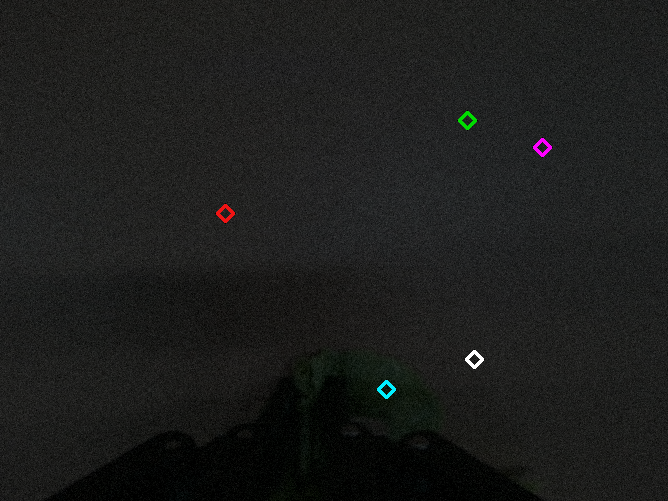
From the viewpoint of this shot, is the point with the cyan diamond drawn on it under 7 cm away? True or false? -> false
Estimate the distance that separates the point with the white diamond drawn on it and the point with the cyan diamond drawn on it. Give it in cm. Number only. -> 3.8
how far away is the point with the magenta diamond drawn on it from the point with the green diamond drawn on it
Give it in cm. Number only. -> 3.1
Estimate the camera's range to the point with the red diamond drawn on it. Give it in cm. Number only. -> 15.1
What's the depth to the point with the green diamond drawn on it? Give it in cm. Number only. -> 15.4
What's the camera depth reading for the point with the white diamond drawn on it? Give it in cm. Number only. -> 15.4
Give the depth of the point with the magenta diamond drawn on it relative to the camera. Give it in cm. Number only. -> 15.5
